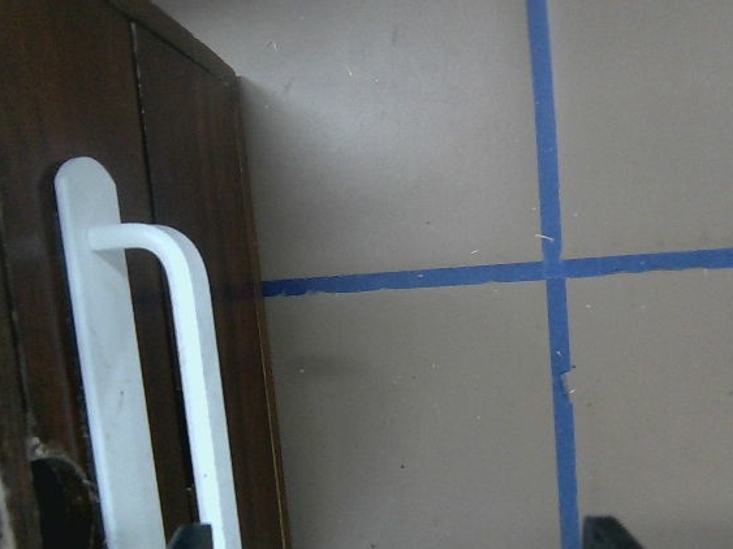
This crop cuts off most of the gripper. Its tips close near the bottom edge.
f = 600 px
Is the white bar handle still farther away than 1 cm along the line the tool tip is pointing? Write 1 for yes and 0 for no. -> 1
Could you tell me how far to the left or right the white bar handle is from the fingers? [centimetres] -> left 8.9
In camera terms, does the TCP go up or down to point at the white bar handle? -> up
